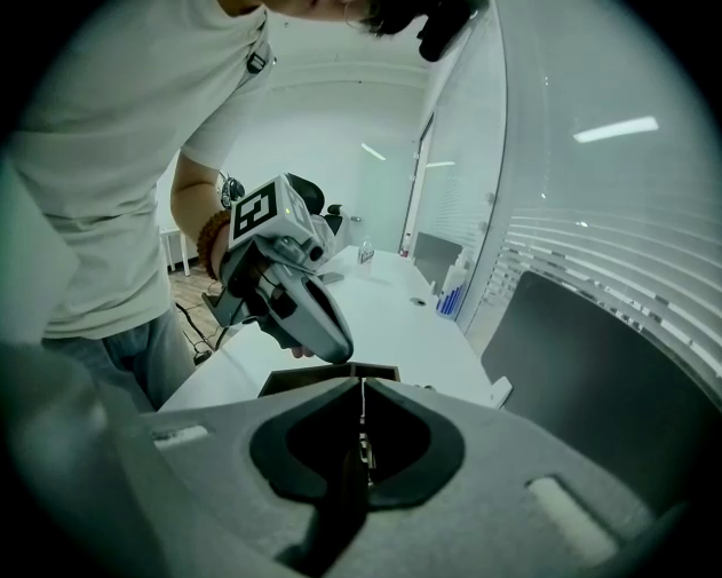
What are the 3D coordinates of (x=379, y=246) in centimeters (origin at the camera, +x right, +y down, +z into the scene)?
(25.4, -59.0, 234.2)

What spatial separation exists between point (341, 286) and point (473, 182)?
0.661 meters

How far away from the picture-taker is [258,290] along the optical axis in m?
0.135

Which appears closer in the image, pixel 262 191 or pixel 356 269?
pixel 262 191

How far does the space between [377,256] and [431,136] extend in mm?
1213

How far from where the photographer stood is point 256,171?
2.108 meters

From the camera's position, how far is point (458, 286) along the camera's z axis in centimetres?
51.1

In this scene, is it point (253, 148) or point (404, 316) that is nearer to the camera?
point (404, 316)

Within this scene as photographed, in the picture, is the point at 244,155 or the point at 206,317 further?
the point at 244,155

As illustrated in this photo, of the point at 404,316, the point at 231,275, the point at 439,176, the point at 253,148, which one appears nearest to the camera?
the point at 231,275

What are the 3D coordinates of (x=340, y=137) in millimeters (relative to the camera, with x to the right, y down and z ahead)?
(-285, -2018, 1864)

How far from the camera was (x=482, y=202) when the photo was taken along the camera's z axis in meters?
0.455

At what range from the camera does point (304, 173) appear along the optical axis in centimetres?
208.2

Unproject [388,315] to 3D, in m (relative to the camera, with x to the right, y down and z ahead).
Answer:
(0.087, 0.084, 0.536)

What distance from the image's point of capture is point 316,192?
91.2cm

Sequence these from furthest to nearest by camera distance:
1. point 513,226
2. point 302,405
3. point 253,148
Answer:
point 253,148
point 513,226
point 302,405

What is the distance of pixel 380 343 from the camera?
408mm

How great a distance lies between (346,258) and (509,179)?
3.092 feet

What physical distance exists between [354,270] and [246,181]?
8.839 ft

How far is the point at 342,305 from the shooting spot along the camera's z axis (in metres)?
0.559

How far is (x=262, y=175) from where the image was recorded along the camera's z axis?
2130 mm

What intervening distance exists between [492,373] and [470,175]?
68.6 centimetres

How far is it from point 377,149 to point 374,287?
2.149 meters
